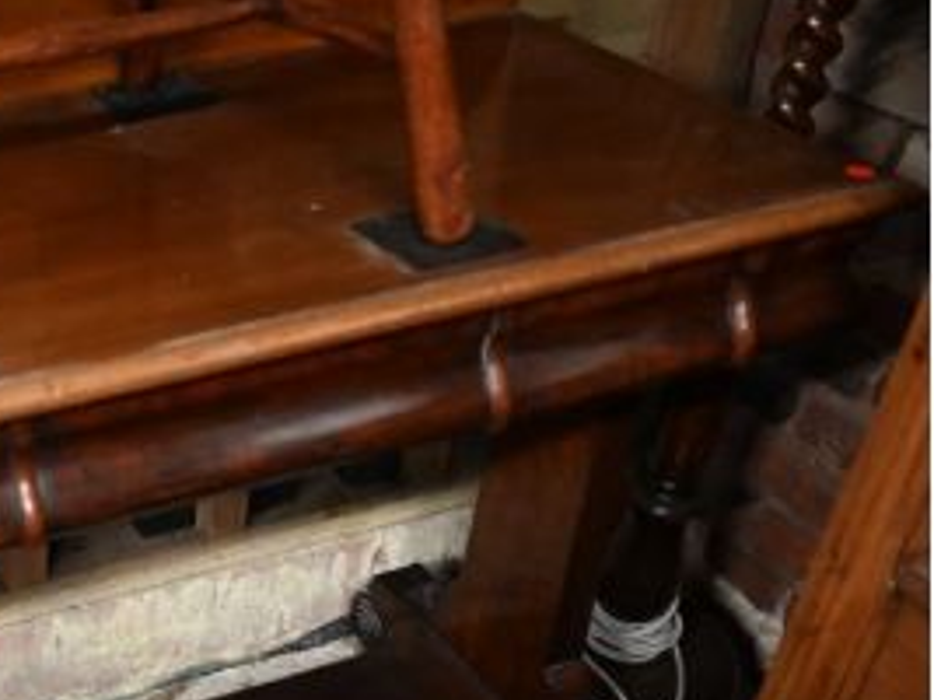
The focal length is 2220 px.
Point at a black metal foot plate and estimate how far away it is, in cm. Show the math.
Location: (428, 250)
Opposite edges: (355, 229), (522, 246)
Apparent size = sqrt((522 - 355)^2 + (246 - 229)^2) = 168 px
True size: about 12.9 cm
Distance from the camera = focal length * true size / apparent size = 2220 * 12.9 / 168 = 170.5 cm
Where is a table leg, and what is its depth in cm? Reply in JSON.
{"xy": [547, 645], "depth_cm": 224.2}
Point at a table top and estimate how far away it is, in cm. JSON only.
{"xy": [75, 260], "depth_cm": 168.2}
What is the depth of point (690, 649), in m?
2.398
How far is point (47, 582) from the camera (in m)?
2.322
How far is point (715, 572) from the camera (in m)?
2.553
